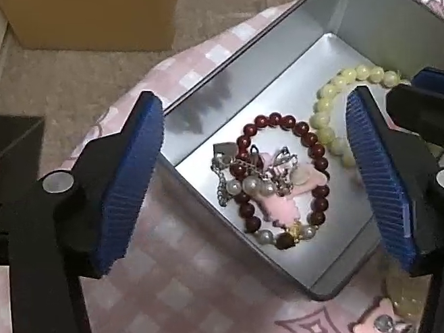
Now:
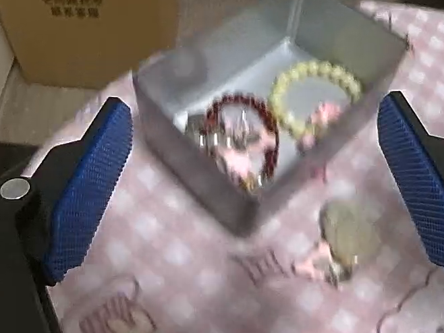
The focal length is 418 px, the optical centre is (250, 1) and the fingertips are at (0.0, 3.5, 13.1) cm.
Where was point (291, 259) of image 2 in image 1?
[348, 320]
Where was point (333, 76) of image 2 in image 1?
[387, 83]
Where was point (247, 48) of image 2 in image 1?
[282, 52]
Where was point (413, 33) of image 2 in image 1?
out of view
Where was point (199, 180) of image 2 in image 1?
[230, 239]
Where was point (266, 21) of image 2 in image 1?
[304, 14]
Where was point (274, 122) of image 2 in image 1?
[322, 150]
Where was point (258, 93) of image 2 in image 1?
[300, 114]
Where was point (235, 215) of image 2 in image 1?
[278, 278]
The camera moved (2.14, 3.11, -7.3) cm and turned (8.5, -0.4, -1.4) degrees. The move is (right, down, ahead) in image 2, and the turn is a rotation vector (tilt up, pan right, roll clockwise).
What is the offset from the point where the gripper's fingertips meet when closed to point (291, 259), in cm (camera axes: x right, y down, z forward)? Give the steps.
Same point in image 1: (348, 320)
Lens distortion: too large to triangulate
Depth ≈ 20.4 cm
Right of the camera ≈ 2.3 cm
Down from the camera ≈ 14.7 cm
Offset = (right, down, depth) - fingertips = (2.3, 14.7, 20.4) - (0.0, 3.5, 13.1) = (2.3, 11.2, 7.3) cm
Is that point where the fingertips would close? no
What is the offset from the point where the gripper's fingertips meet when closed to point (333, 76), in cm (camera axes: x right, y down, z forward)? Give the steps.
Same point in image 1: (387, 83)
Lens distortion: small
Without the rotation = (387, 83) rotated by (-8.5, 0.4, 1.4) degrees = (393, 154)
Parallax in y = 154 - 76 = 78 px
Pixels from centre = 154 - 1 = 153 px
Depth = (focal length × move down - pixels from centre × move ahead) / parallax = (418 × 3.11 - 153 × (-7.3)) / 78 = (1299.98 - (-1116.9)) / 78 = 2416.88 / 78 = 31.0 cm
Right of the camera ≈ 6.3 cm
Down from the camera ≈ 5.7 cm
Offset = (right, down, depth) - fingertips = (6.3, 5.7, 31.0) - (0.0, 3.5, 13.1) = (6.3, 2.2, 17.9) cm
Is that point where the fingertips would close? no
